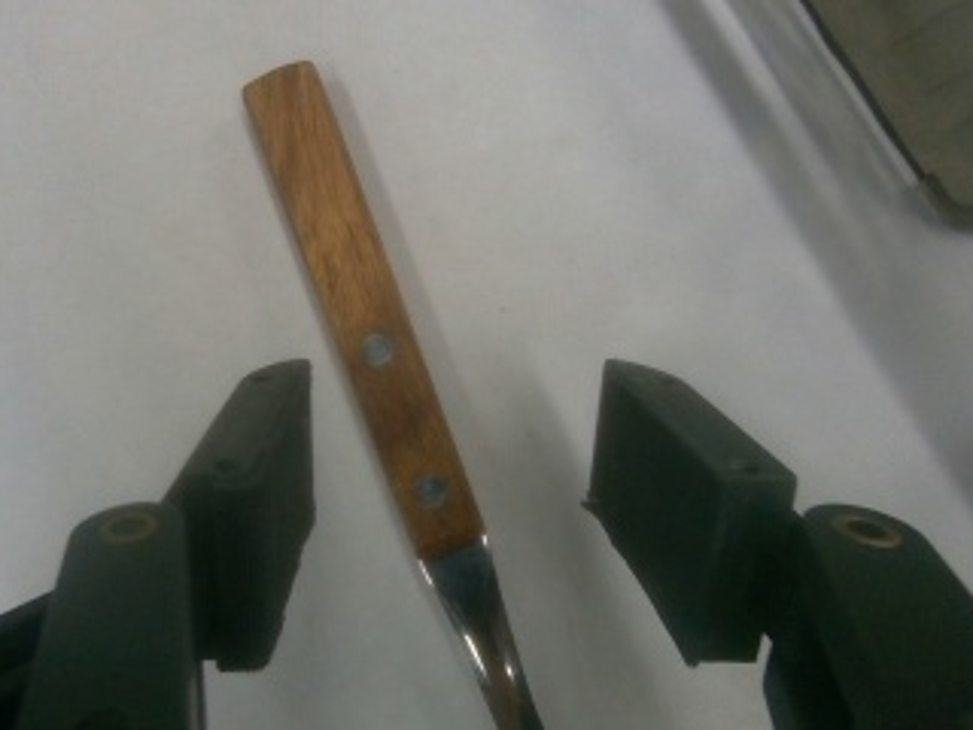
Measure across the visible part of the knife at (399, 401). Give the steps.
Physical size ≈ 1.3 cm
Edges: (364, 415), (432, 390)
Size in pixels = √((432 - 364)² + (415 - 390)²) = 72 px
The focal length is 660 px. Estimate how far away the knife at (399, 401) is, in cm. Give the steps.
Depth = focal length · physical size / size in pixels = 660 · 1.3 / 72 = 11.9 cm
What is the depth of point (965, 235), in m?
0.125
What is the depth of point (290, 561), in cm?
8.5
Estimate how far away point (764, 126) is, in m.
0.131
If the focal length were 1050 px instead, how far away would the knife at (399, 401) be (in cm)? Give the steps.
Depth = focal length · physical size / size in pixels = 1050 · 1.3 / 72 = 19.0 cm
